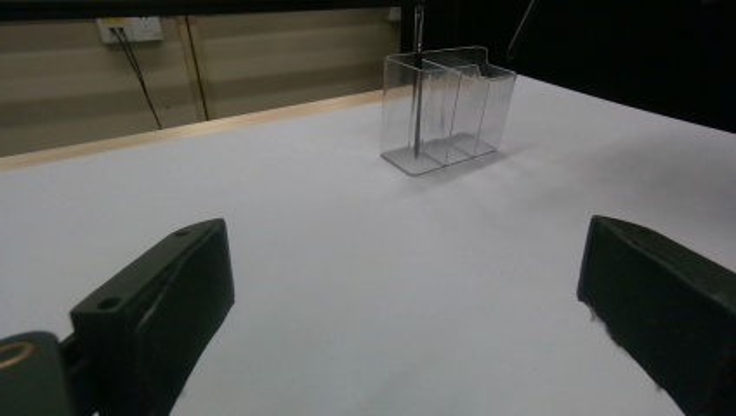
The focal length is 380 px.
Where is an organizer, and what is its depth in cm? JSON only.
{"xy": [448, 91], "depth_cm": 33.0}
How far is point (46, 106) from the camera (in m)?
1.15
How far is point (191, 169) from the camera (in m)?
0.36
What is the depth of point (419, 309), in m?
0.23
